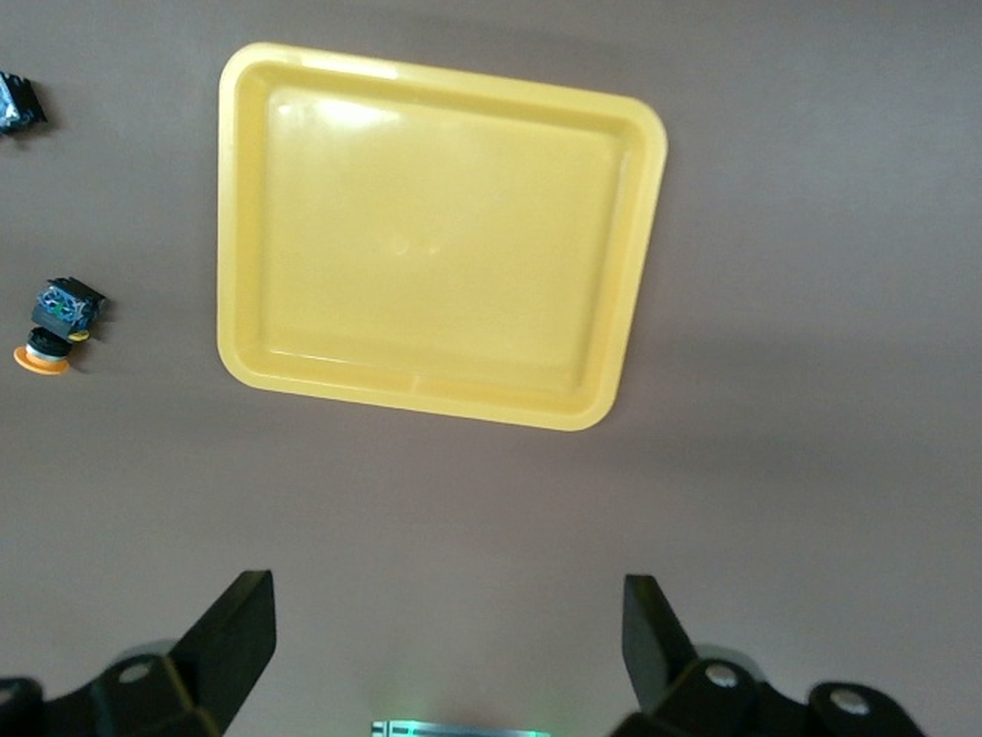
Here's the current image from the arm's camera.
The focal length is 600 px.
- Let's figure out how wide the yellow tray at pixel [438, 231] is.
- 33.6 cm, roughly.
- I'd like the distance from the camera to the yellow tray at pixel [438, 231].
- Somewhere near 48.9 cm.
